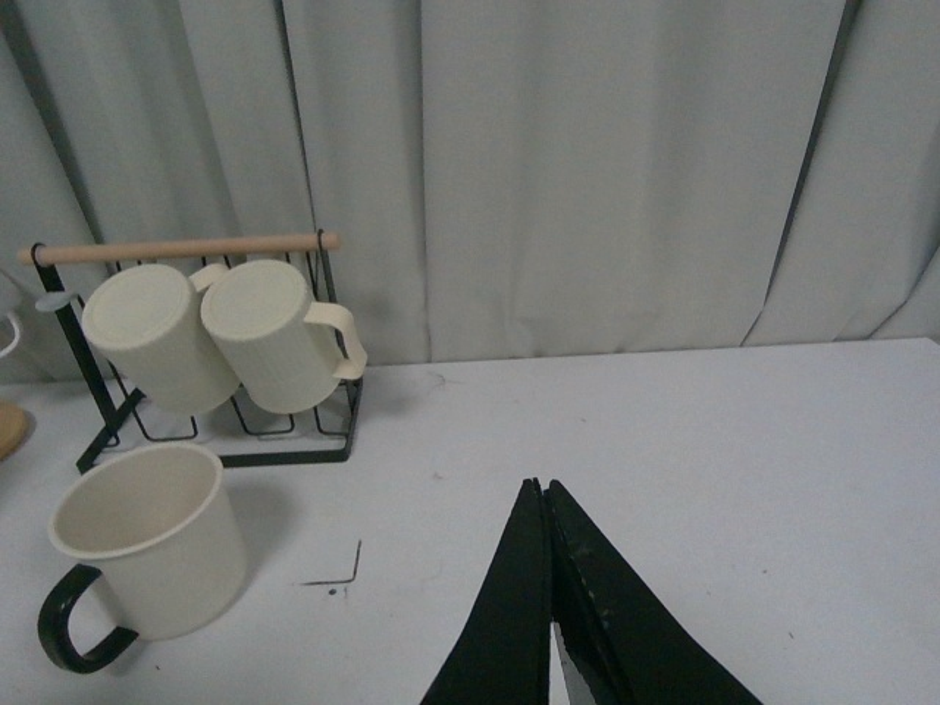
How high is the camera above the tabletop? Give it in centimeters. 32.9 centimetres.
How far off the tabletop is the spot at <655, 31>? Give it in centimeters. 31.1 centimetres.
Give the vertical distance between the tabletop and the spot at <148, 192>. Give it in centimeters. 20.9 centimetres.
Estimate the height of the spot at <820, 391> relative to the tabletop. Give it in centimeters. 0.0 centimetres.
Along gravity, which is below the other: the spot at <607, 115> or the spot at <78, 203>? The spot at <78, 203>.
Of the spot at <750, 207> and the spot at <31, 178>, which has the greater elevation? The spot at <31, 178>.
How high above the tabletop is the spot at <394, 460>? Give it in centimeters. 0.0 centimetres.
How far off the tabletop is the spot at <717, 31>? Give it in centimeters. 31.0 centimetres.
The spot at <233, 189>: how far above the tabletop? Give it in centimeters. 20.8 centimetres.
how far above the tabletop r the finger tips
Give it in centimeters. 25.7 centimetres.
